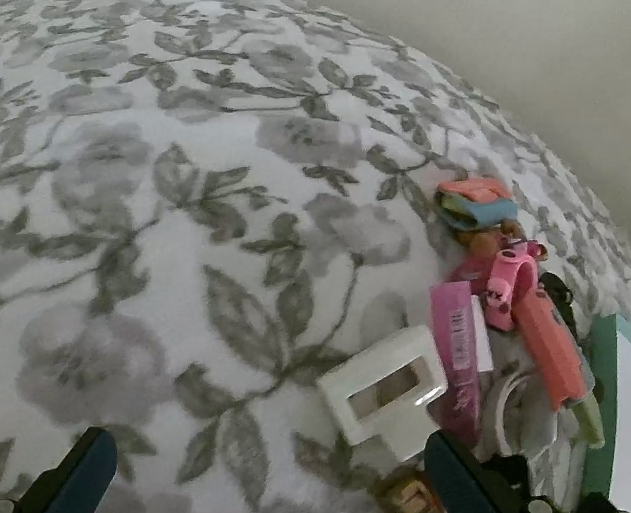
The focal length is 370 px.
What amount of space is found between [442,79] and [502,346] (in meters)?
0.319

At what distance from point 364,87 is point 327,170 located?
0.132m

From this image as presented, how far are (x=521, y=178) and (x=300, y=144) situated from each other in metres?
0.241

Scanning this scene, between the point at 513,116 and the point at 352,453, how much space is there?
0.458m

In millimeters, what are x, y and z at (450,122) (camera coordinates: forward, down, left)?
(332, -137, -136)

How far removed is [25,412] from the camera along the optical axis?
0.113 m

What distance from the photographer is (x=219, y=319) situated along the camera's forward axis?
6.52 inches

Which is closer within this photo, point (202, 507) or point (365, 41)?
point (202, 507)

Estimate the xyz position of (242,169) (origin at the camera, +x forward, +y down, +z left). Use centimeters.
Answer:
(21.5, -5.4, 4.3)

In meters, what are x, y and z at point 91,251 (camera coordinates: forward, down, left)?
(0.161, -0.007, 0.113)

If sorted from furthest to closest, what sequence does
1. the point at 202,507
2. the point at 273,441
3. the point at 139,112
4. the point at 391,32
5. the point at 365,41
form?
the point at 391,32
the point at 365,41
the point at 139,112
the point at 273,441
the point at 202,507

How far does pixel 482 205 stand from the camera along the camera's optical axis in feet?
0.777

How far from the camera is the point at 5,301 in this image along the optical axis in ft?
0.437

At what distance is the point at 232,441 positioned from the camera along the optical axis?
0.458 ft

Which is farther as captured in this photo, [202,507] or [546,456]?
[546,456]

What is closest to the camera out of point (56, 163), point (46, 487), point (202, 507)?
point (46, 487)

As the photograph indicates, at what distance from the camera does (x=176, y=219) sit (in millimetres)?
185

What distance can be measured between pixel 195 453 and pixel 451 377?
0.391 ft

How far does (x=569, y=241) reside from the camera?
302mm

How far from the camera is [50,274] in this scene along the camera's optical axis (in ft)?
0.487

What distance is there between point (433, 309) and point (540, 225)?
220 millimetres

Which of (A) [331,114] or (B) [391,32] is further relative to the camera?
(B) [391,32]

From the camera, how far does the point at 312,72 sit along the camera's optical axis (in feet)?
0.989
